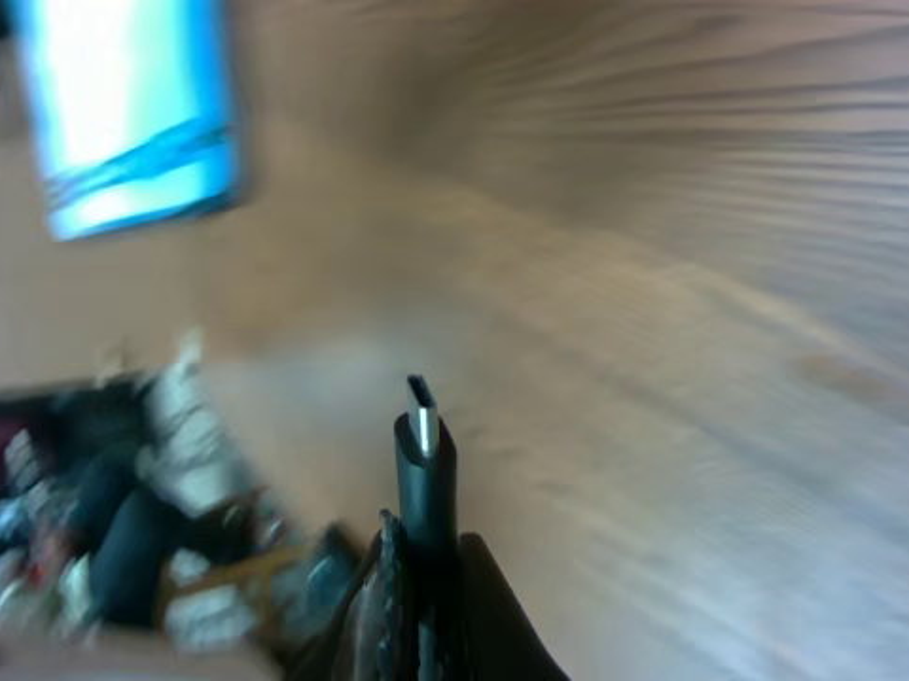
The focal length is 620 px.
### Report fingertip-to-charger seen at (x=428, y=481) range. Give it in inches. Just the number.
0.8

